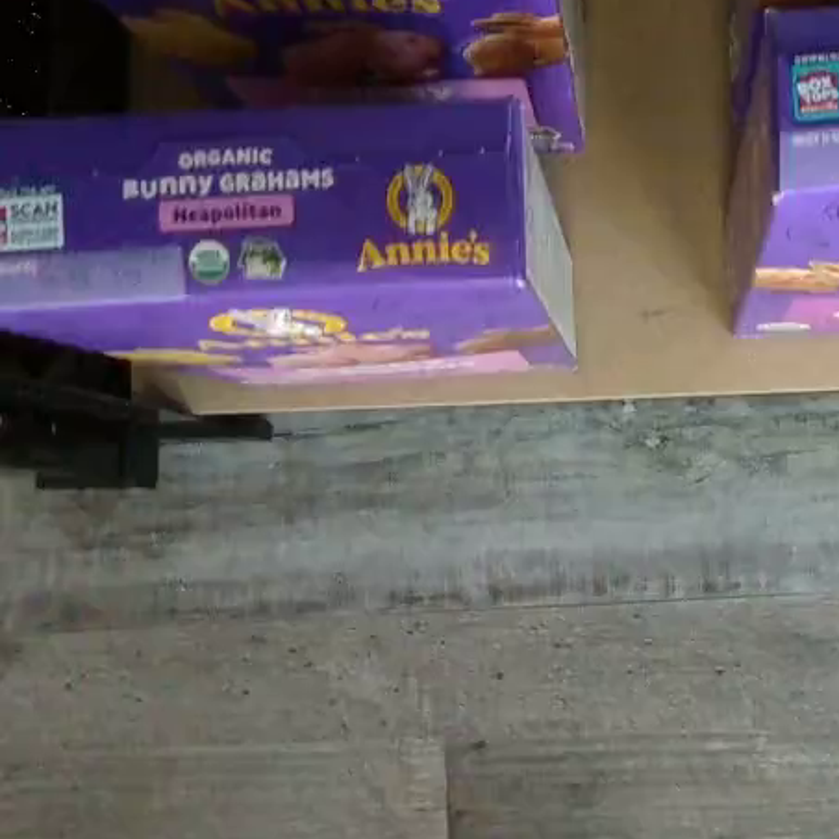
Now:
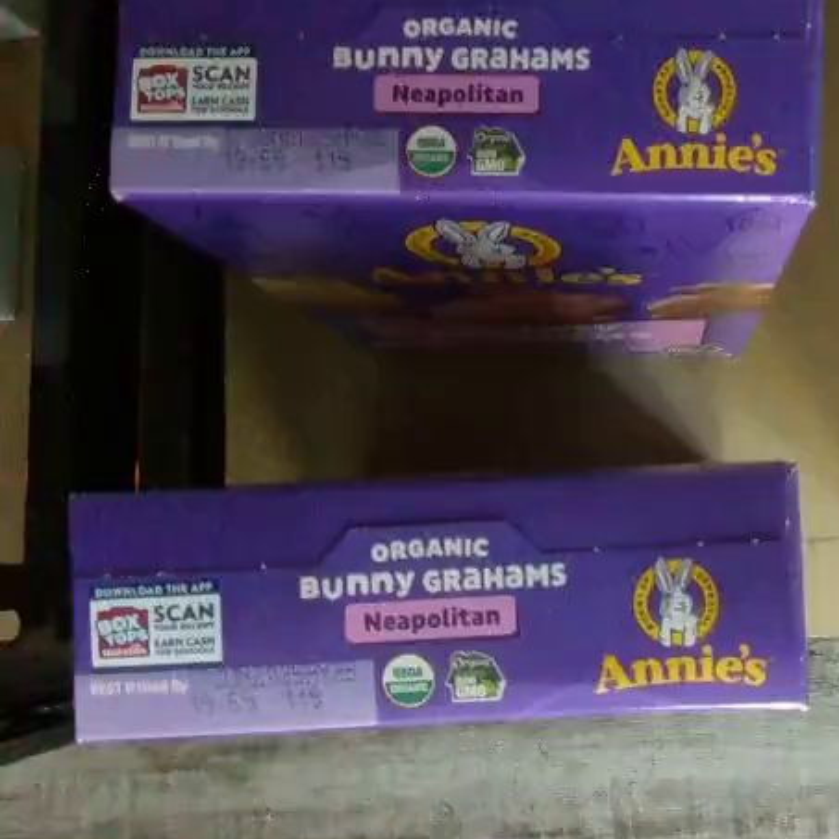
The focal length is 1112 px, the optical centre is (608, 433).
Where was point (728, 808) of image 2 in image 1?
[589, 573]
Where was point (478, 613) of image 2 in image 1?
[262, 211]
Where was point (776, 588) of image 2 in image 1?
[496, 189]
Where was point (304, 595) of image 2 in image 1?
[124, 198]
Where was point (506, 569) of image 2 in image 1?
[283, 176]
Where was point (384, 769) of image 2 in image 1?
[284, 546]
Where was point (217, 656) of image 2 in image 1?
[56, 246]
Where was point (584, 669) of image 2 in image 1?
[345, 254]
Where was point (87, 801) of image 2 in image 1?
[19, 576]
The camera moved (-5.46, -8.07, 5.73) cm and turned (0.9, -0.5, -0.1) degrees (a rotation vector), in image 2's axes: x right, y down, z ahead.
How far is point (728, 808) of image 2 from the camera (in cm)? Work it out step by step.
In image 1: (589, 573)
Lens distortion: small
Corrected for the turn = (589, 573) rotated by (-0.9, 0.5, 0.1) degrees = (598, 591)
Shift in y = 591 - 808 = -217 px
Pixels from centre = 591 - 433 = 158 px
Depth = (focal length · move down - pixels from centre · move ahead) / shift = (1112 · (-8.07) - 158 · 5.73) / (-217) = (-8973.84 - 905.34) / (-217) = -9879.18 / (-217) = 45.5 cm
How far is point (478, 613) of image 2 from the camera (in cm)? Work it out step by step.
In image 1: (262, 211)
Lens distortion: small
Corrected for the turn = (262, 211) rotated by (-0.9, 0.5, 0.1) degrees = (274, 229)
Shift in y = 229 - 613 = -384 px
Pixels from centre = 229 - 433 = -204 px
Depth = (focal length · move down - pixels from centre · move ahead) / shift = (1112 · (-8.07) - (-204) · 5.73) / (-384) = (-8973.84 - (-1168.92)) / (-384) = -7804.92 / (-384) = 20.3 cm
